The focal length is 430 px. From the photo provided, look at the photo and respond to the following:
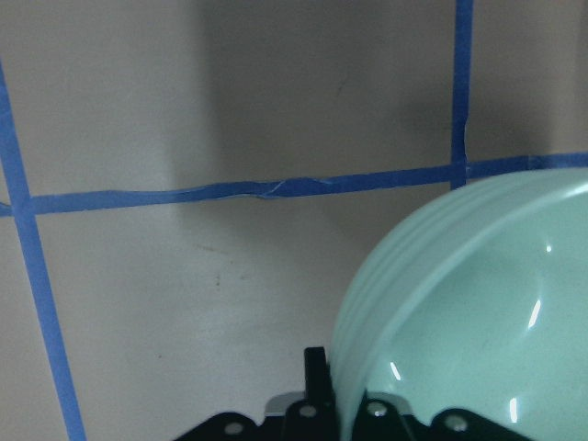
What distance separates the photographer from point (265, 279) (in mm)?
250

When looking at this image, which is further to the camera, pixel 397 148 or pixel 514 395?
pixel 397 148

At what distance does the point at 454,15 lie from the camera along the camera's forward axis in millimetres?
228

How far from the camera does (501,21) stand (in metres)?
0.232

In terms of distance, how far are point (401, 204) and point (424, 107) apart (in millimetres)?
56

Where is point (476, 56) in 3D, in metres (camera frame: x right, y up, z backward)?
(0.100, 0.092, -0.235)

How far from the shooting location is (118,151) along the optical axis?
0.724 feet

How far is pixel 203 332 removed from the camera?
25.4 centimetres

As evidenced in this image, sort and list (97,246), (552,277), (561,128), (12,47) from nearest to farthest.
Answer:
(552,277), (12,47), (97,246), (561,128)

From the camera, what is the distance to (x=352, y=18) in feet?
0.723

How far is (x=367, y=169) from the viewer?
0.242m

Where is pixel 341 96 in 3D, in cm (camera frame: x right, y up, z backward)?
(2.4, 6.8, -23.0)

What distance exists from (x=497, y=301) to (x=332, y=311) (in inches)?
4.51

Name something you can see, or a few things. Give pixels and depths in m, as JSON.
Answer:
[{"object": "green bowl", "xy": [478, 313], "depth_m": 0.165}]

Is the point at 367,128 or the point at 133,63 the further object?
the point at 367,128

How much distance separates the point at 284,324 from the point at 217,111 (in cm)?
13.1

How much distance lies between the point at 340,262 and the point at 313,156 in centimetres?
6.5

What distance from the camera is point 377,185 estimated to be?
246 millimetres
